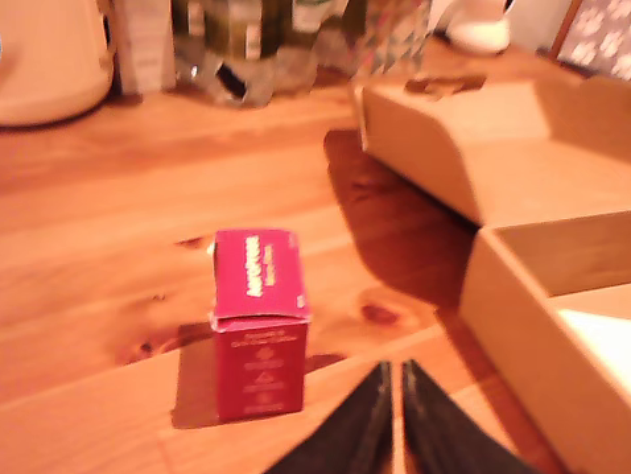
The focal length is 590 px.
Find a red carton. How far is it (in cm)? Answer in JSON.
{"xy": [260, 314], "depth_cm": 28.2}
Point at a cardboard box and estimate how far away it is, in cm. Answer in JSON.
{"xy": [593, 182], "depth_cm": 47.2}
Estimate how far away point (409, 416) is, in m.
0.10
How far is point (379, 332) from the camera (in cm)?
38.6
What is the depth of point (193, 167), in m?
0.52
